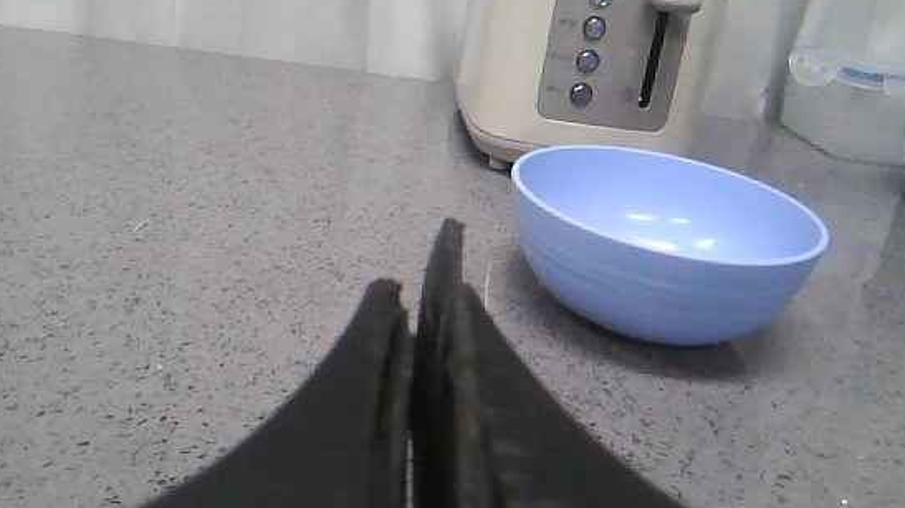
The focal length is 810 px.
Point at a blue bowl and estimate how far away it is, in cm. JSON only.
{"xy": [697, 242], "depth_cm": 40.4}
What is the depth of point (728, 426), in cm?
29.6
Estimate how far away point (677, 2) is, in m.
0.458
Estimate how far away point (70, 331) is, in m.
0.299
